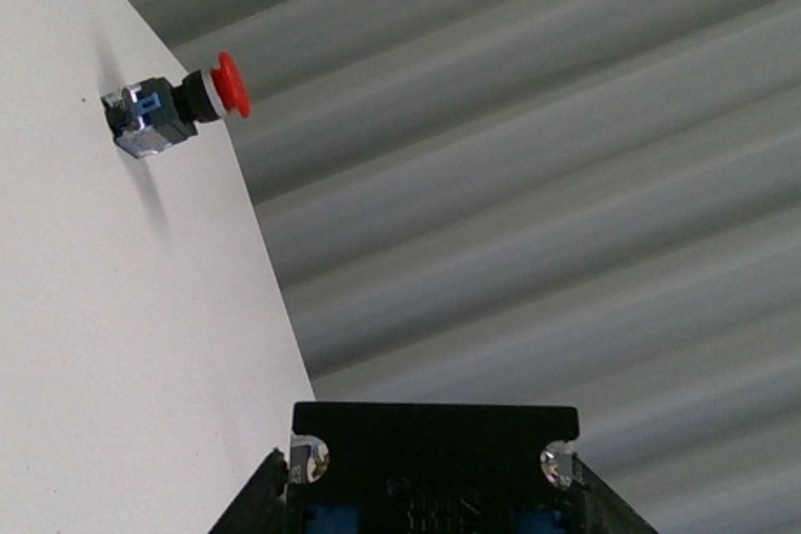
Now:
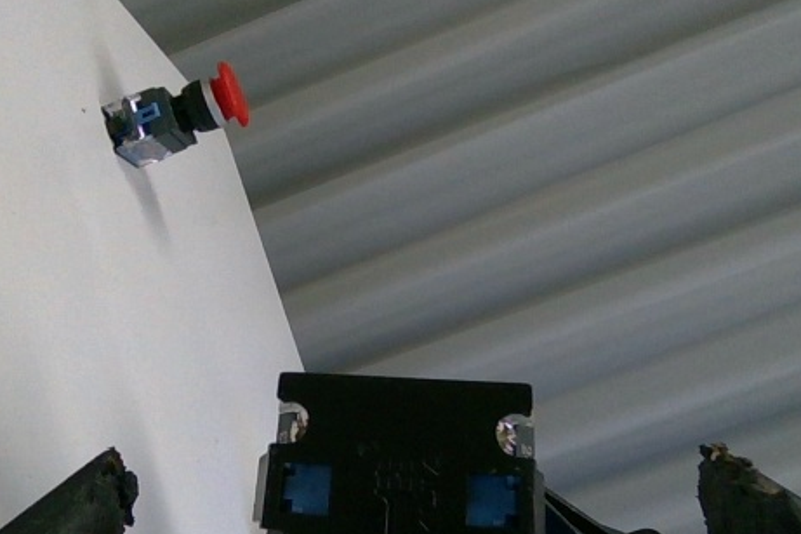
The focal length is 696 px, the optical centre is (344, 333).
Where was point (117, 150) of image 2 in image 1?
[117, 141]
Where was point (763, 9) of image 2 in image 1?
[767, 4]
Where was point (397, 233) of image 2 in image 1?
[397, 228]
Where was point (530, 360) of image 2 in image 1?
[529, 353]
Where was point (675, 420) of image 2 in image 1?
[675, 416]
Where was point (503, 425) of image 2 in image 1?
moved
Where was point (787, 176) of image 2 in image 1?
[790, 172]
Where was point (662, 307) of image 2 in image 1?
[663, 303]
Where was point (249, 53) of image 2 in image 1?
[249, 46]
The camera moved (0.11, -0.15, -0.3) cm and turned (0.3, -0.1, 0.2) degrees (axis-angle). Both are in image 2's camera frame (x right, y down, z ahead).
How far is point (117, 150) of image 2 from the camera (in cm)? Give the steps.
Same point in image 1: (117, 141)
Lens distortion: small
With the camera's turn undone = (117, 141) rotated by (-0.3, 0.1, -0.2) degrees = (118, 146)
Shift in y = 146 - 150 = -4 px, too small to triangulate
Depth by eye ~ 38.5 cm
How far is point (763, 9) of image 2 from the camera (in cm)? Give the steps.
Same point in image 1: (767, 4)
Lens distortion: small
With the camera's turn undone = (767, 4) rotated by (-0.3, 0.1, -0.2) degrees = (766, 7)
Shift in x = 766 - 763 = 3 px, too small to triangulate
Depth by eye ~ 85.1 cm
